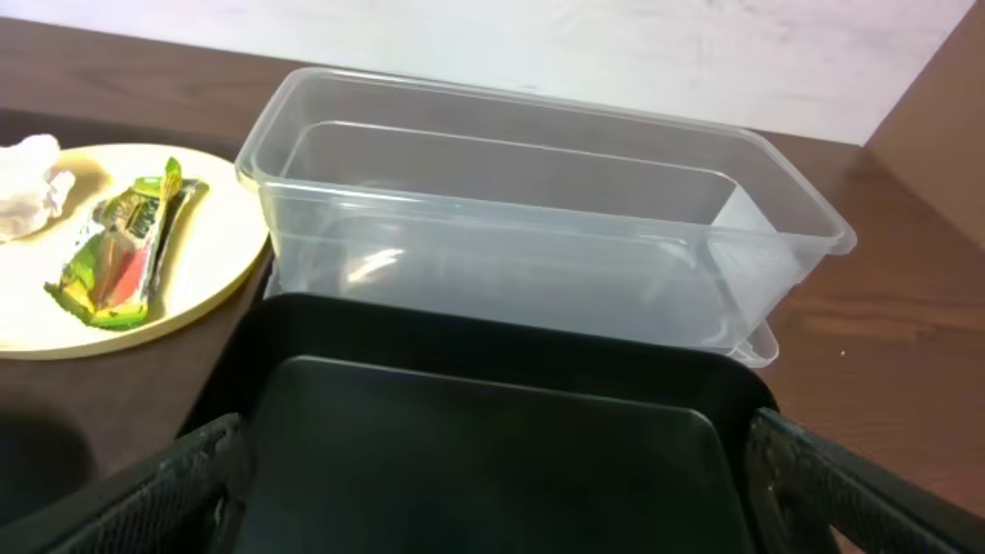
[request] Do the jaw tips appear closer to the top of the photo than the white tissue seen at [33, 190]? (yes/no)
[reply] No
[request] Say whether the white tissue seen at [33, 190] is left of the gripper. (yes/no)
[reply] Yes
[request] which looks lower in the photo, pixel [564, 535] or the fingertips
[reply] Pixel [564, 535]
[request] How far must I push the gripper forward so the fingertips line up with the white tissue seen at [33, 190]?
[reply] 0.225 m
